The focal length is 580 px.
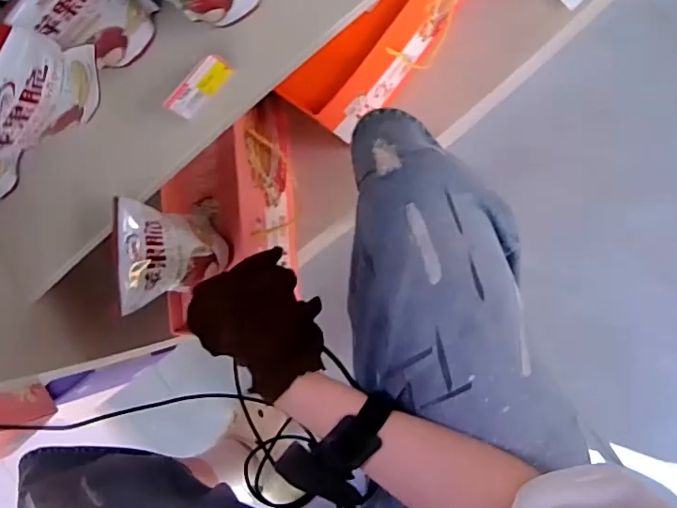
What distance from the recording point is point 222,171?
0.711 metres

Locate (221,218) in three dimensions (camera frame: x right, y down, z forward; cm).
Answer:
(-14.5, -4.3, 71.1)

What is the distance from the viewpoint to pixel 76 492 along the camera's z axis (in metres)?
0.582

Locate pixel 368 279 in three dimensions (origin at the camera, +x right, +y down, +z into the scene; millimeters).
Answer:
(24, 20, 464)

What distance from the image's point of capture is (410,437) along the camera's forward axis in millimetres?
418

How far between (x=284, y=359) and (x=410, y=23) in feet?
1.471

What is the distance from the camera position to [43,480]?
0.595 m

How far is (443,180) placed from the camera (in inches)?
17.43

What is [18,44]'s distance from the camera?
0.321 meters

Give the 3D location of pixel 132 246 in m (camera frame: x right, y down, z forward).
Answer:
(-0.212, -0.004, 0.572)

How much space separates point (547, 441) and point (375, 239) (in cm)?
22.3

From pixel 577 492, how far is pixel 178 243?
18.47 inches

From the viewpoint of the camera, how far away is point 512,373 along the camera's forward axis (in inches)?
17.06

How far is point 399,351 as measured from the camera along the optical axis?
44.7cm

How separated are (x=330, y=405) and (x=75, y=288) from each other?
395mm

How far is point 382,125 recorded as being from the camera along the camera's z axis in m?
0.495
